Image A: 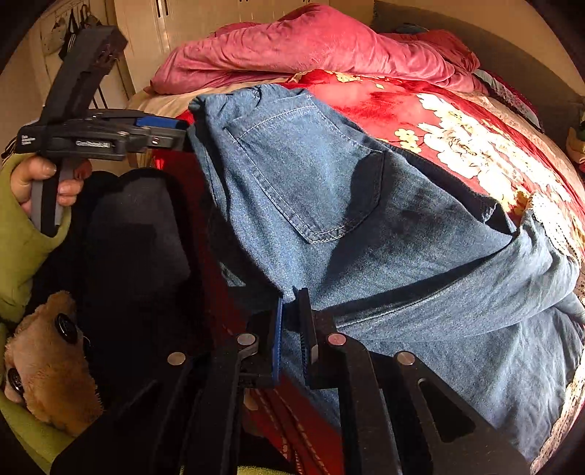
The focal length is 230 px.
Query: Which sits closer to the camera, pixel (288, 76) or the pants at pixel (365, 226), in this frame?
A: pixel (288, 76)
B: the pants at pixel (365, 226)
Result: B: the pants at pixel (365, 226)
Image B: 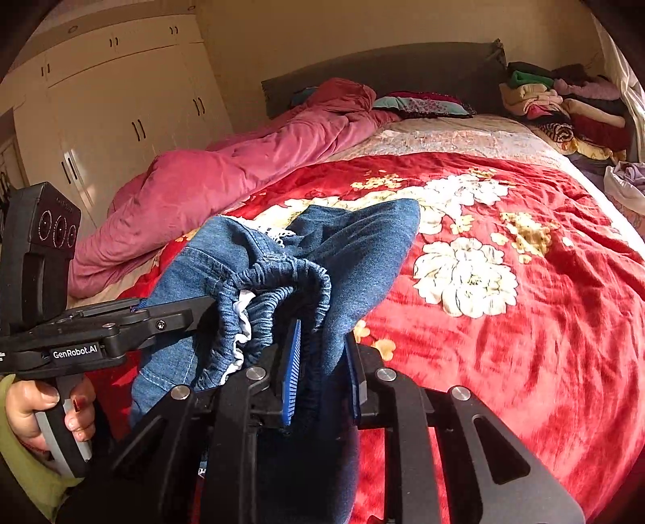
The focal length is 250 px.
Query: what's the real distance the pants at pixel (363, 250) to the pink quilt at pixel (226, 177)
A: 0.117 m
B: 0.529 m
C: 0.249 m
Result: B: 0.529 m
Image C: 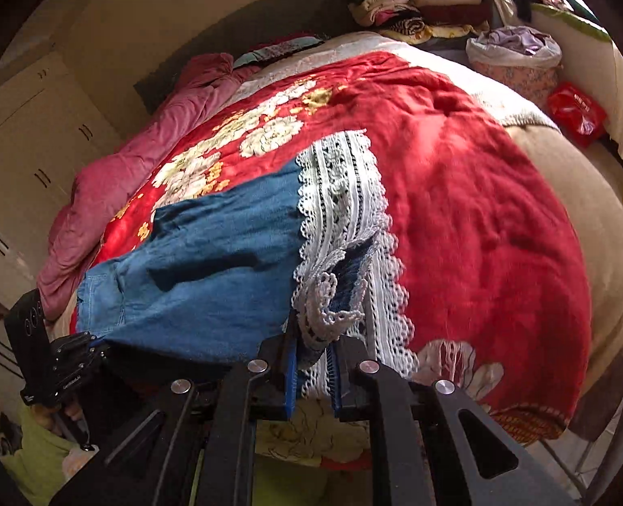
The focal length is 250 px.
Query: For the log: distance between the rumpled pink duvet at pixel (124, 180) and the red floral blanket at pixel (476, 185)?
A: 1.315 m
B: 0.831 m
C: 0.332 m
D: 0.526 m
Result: B: 0.831 m
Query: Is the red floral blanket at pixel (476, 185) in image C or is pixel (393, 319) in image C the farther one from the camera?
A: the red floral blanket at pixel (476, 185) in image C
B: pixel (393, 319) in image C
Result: A: the red floral blanket at pixel (476, 185) in image C
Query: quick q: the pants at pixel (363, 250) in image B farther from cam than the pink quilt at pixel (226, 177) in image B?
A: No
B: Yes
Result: A: No
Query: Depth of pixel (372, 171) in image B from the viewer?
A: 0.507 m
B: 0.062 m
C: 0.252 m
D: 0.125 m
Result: A: 0.507 m
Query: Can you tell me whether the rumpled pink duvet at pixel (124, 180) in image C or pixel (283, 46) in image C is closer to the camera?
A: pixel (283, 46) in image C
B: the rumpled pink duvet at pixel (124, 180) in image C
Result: B: the rumpled pink duvet at pixel (124, 180) in image C
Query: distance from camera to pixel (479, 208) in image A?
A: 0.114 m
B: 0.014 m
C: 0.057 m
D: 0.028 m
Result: A: 0.114 m
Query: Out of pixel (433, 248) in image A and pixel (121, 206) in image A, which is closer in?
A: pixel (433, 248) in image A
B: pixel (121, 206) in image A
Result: A: pixel (433, 248) in image A
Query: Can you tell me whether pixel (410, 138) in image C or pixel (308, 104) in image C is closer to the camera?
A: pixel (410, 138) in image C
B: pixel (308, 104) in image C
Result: A: pixel (410, 138) in image C
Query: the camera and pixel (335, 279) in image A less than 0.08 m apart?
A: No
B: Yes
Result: A: No
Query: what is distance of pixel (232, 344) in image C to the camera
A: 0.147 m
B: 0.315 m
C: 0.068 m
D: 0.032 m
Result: A: 0.147 m
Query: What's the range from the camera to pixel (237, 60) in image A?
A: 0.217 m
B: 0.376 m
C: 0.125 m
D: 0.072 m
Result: B: 0.376 m
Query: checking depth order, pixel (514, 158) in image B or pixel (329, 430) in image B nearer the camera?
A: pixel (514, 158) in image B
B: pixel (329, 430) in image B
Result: B: pixel (329, 430) in image B
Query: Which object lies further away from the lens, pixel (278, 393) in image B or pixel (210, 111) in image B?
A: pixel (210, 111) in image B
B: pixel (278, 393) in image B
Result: A: pixel (210, 111) in image B
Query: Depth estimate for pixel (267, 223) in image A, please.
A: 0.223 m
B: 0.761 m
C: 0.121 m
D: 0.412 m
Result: C: 0.121 m
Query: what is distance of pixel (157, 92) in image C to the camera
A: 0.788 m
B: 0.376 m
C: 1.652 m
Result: C: 1.652 m
